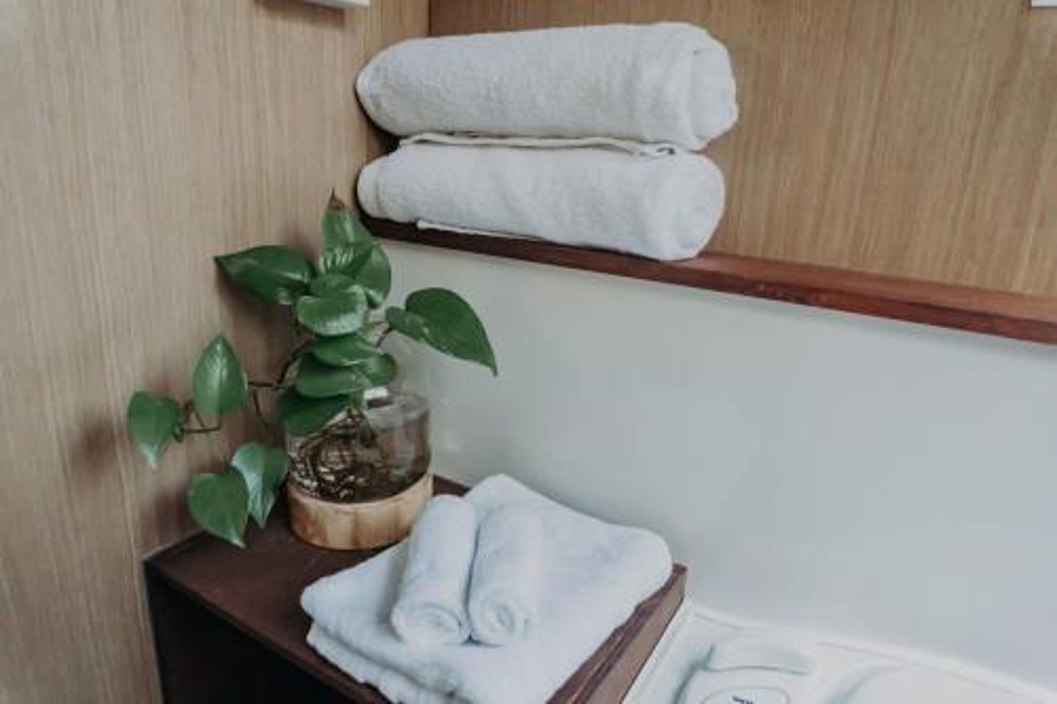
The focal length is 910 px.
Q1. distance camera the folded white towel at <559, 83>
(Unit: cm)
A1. 83.0 cm

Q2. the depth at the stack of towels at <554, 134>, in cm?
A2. 86.9 cm

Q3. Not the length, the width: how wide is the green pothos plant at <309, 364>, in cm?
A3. 27.4 cm

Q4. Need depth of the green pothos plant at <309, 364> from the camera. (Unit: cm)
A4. 82.3 cm

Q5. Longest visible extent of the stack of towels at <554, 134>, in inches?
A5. 13.5 in

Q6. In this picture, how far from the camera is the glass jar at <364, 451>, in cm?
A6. 94.6 cm

